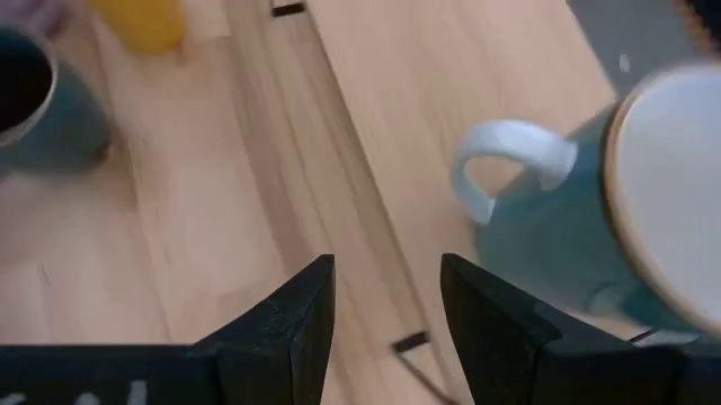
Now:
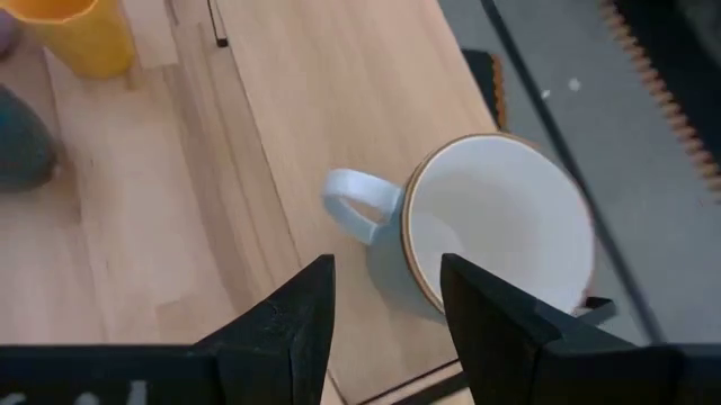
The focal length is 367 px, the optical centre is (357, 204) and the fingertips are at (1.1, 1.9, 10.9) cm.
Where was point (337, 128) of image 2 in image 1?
[433, 96]
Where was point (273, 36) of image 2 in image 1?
out of view
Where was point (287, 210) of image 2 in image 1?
[381, 186]
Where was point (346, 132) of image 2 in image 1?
[444, 100]
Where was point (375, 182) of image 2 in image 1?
[539, 136]
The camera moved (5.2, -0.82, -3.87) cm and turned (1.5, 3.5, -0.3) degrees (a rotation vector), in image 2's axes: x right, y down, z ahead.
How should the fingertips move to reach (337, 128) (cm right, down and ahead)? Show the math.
Same point in image 1: (433, 96)
Lens distortion: small
Without the rotation = (433, 96) rotated by (-1.5, -3.5, 0.3) degrees = (410, 108)
Parallax in x = 410 - 337 = 73 px
Pixels from centre = 410 - 357 = 53 px
Depth = (focal length · move right - pixels from centre · move ahead) / parallax = (367 · 5.2 - 53 · (-3.87)) / 73 = (1908.4 - (-205.11)) / 73 = 2113.51 / 73 = 29.0 cm
Right of the camera = (x - centre x) · depth / focal length = (337 - 357) · 29.0 / 367 = -1.6 cm
Down from the camera = (y - centre y) · depth / focal length = (128 - 204) · 29.0 / 367 = -6.0 cm
Offset = (right, down, depth) - fingertips = (-1.6, -6.0, 29.0) - (1.1, 1.9, 10.9) = (-2.7, -7.9, 18.1) cm
Between the fingers? no
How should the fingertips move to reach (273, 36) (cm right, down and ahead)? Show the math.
Same point in image 1: out of view, so can't triangulate
Depth by eye ≈ 30.1 cm
Right of the camera = (x - centre x) · depth / focal length = (273 - 357) · 30.1 / 367 = -6.9 cm
Down from the camera = (y - centre y) · depth / focal length = (36 - 204) · 30.1 / 367 = -13.8 cm
Offset = (right, down, depth) - fingertips = (-6.9, -13.8, 30.1) - (1.1, 1.9, 10.9) = (-8.0, -15.7, 19.2) cm
Between the fingers? no
